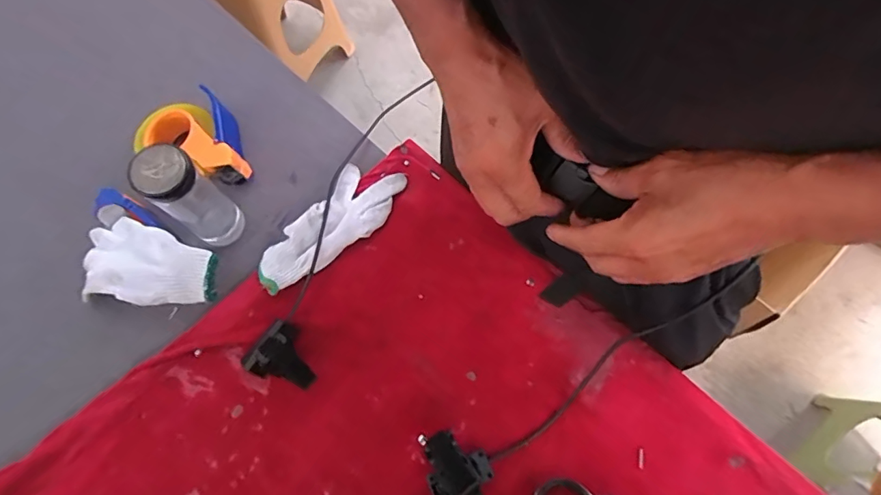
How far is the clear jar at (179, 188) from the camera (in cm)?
61.5
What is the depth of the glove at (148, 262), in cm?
62.9
